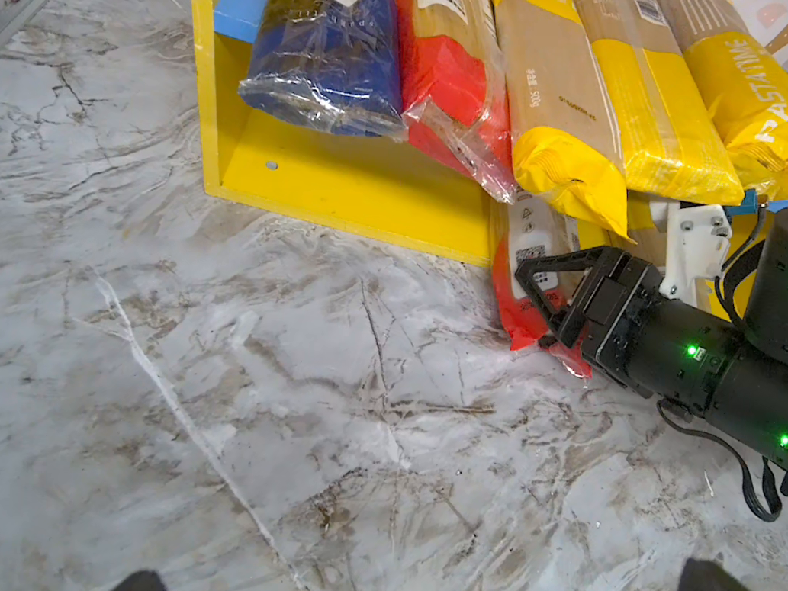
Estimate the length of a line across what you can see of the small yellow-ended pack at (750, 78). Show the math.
Actual size ≈ 6.1 cm
Edge pixels: (704, 101), (779, 65)
Size in pixels = sqrt((779 - 704)^2 + (101 - 65)^2) = 83 px
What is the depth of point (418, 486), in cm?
33.0
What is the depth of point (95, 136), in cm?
40.4
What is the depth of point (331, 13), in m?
0.276
